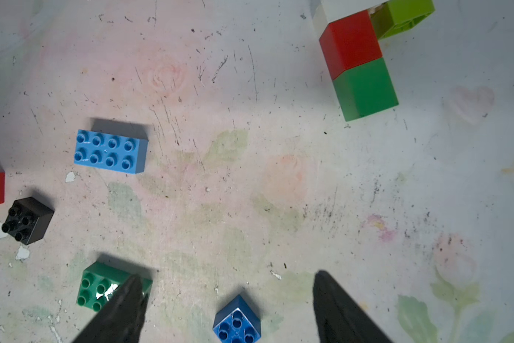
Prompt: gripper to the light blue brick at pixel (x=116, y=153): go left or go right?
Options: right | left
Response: left

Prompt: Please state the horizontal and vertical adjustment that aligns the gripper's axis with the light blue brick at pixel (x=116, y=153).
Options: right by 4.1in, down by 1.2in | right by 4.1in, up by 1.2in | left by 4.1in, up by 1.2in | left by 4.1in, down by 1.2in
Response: left by 4.1in, down by 1.2in

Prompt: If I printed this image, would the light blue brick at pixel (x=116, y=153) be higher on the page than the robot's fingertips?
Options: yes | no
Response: yes

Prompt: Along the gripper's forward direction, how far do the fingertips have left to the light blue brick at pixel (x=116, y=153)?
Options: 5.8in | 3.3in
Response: 5.8in

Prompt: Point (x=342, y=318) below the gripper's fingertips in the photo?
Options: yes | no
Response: yes

